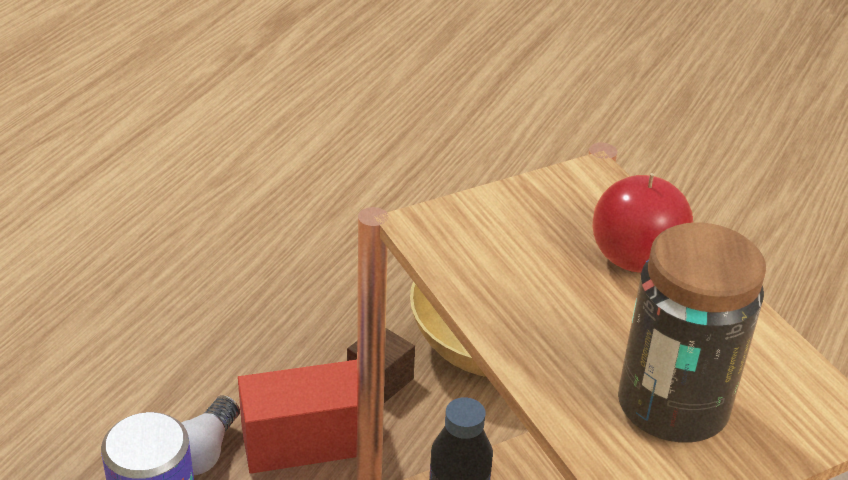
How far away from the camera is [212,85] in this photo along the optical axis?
1.559 m

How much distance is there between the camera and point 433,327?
119.9cm

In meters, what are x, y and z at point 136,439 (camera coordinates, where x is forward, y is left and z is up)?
(0.940, 0.219, -0.152)

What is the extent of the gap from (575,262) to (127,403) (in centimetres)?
50.0

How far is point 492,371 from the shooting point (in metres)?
0.749

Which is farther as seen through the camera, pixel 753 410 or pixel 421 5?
pixel 421 5

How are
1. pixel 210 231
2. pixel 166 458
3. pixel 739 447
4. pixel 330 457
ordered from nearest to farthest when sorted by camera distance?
pixel 739 447
pixel 166 458
pixel 330 457
pixel 210 231

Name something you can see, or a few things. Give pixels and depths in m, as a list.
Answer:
- jar (691, 331): 0.648 m
- bulb (210, 432): 1.055 m

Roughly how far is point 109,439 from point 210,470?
0.154 m

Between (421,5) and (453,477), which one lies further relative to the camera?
(421,5)

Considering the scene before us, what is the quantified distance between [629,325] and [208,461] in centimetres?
43.3

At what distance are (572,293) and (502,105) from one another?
770mm

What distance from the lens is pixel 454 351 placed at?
111.6cm

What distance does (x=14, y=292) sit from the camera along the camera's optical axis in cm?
124.4

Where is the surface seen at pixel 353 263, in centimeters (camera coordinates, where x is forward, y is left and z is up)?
(130.0, 7.4, -2.5)

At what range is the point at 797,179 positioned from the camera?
57.03 inches

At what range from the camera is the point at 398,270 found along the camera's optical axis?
129.4 cm

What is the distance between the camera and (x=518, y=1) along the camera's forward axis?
1762 millimetres
